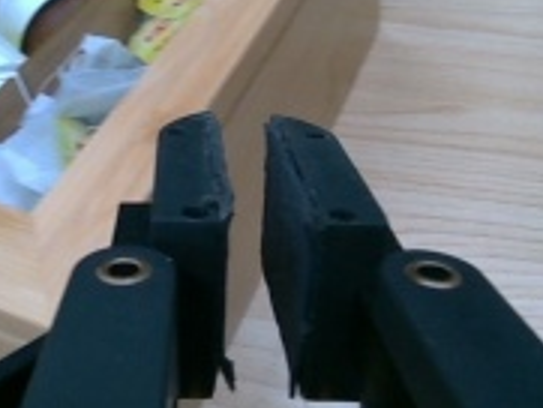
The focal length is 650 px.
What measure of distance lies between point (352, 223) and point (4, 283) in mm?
85

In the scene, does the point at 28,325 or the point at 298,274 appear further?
the point at 28,325

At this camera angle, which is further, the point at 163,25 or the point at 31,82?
the point at 163,25

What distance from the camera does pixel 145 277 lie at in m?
0.069

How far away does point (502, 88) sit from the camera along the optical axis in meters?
0.282

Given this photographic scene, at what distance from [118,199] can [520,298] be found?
138 mm

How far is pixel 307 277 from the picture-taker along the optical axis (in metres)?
0.079

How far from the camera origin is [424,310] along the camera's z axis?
0.068 meters

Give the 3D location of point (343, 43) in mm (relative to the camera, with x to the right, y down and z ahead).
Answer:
(29, -66, 269)

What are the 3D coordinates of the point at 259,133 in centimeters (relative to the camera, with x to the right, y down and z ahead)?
(-0.4, -2.2, 20.0)

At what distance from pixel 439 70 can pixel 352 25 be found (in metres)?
0.046

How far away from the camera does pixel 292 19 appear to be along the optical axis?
0.673 ft

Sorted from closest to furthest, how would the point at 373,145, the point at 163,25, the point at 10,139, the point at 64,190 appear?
1. the point at 64,190
2. the point at 10,139
3. the point at 163,25
4. the point at 373,145

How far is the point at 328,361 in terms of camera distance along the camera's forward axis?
8.4 cm

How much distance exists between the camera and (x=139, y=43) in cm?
24.4

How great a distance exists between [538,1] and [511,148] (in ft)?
0.333

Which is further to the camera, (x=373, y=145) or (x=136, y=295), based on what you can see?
(x=373, y=145)

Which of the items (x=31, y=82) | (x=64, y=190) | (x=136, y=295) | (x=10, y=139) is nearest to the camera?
(x=136, y=295)

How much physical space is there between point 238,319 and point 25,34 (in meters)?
0.145

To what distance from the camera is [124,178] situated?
14.8 cm

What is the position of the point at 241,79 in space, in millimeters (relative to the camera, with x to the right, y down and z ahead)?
(-8, -34, 178)

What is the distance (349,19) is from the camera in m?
0.268

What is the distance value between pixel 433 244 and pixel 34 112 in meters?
0.142
